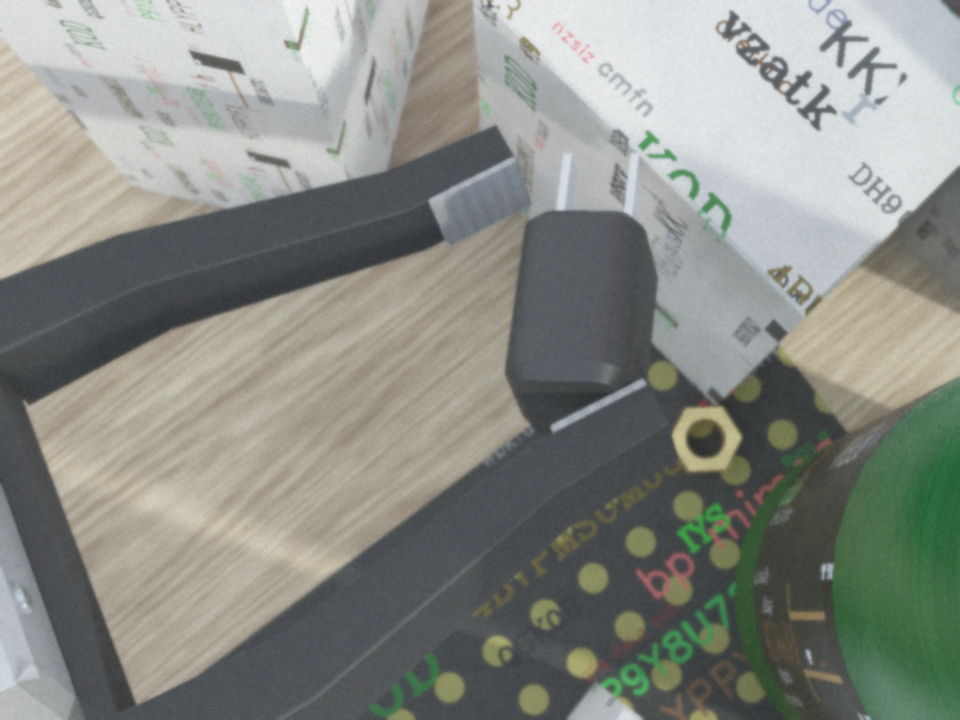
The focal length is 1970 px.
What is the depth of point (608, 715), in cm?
40.0
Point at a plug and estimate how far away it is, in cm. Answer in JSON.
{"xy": [581, 305], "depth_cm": 34.0}
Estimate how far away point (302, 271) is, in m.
0.375
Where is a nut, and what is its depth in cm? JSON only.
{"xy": [725, 431], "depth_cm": 50.8}
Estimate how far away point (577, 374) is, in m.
0.336
